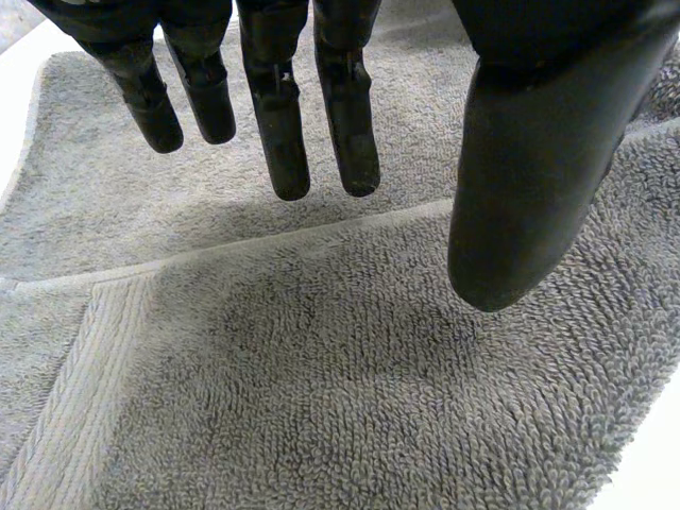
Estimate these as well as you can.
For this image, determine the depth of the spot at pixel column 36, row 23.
61.3 centimeters
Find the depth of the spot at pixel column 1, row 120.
41.5 centimeters
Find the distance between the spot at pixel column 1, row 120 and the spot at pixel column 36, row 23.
30.8 centimeters
